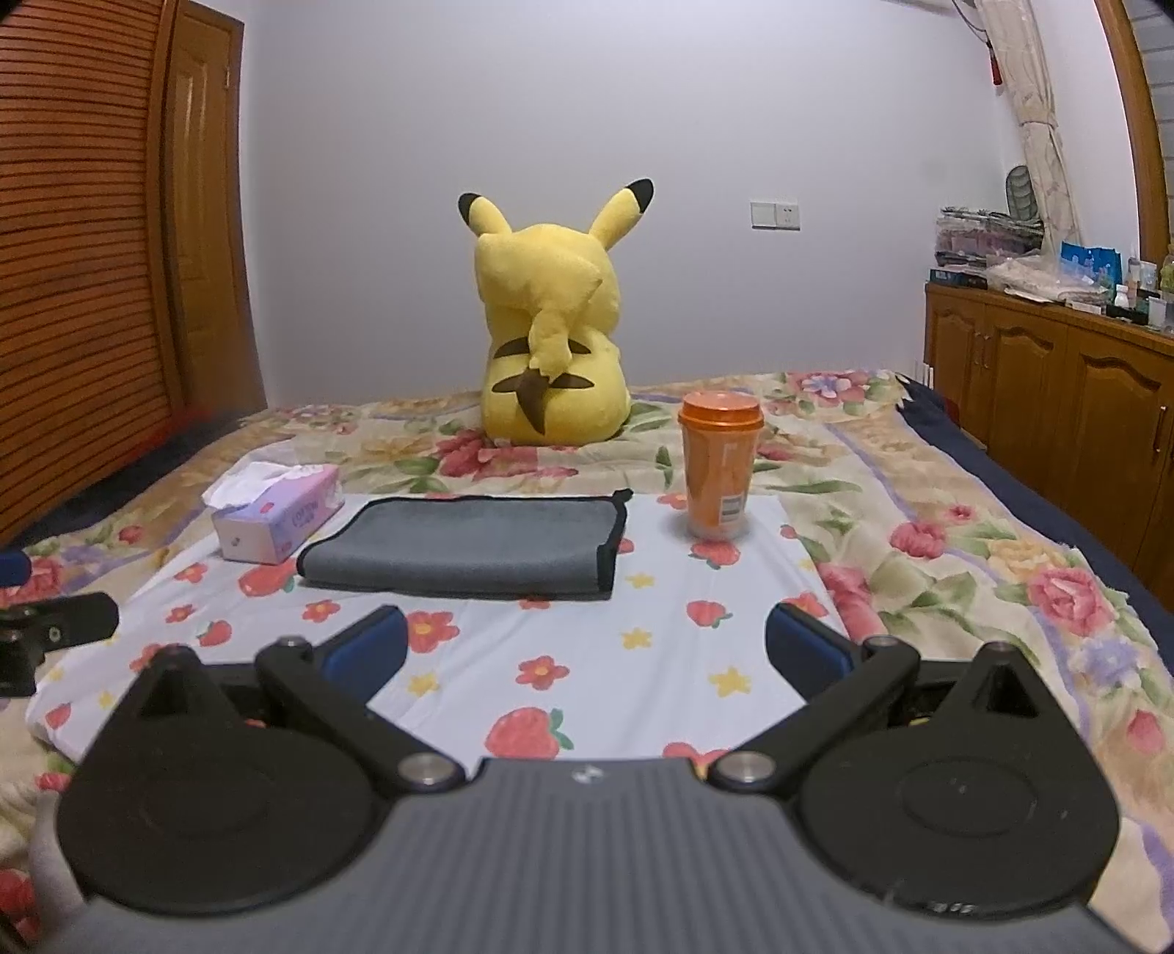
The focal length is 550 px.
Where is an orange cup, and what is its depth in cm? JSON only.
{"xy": [719, 422], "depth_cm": 47.8}
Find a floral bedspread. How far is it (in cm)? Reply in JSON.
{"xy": [915, 551], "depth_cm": 50.9}
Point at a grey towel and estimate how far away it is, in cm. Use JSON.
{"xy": [499, 548], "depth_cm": 50.8}
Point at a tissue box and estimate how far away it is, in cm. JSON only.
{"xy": [263, 531], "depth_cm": 49.2}
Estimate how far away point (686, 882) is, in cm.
3.9
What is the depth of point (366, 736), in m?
0.061
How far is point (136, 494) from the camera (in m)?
0.656
